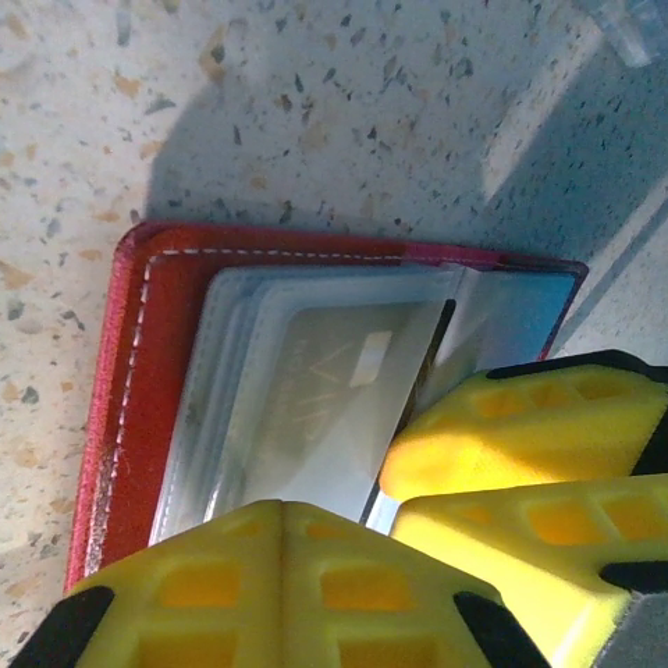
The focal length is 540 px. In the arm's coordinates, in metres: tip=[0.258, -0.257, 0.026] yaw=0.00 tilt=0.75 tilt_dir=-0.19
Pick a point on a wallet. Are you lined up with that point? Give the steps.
Wallet: pixel (507, 313)
Going straight down, the gripper lands at: (223, 477)
Offset right in the picture: about 0.084 m
Offset up in the picture: about 0.006 m
Picture right, in the arm's axes = (cos(yaw), sin(yaw)) = (cos(0.00), sin(0.00)) = (1.000, 0.000)
Picture up, in the arm's axes = (-sin(yaw), cos(yaw)) = (0.000, 1.000)
Move = offset right * picture right + offset up * picture up = 0.084 * (1.000, 0.000) + 0.006 * (0.000, 1.000) = (0.084, 0.006) m
Target = tip + move = (0.258, -0.257) + (0.084, 0.006) = (0.342, -0.251) m
Distance to move = sqrt(0.084^2 + 0.006^2) = 0.084 m
Lined up (within 0.02 m)? 0.084 >= 0.02, so no
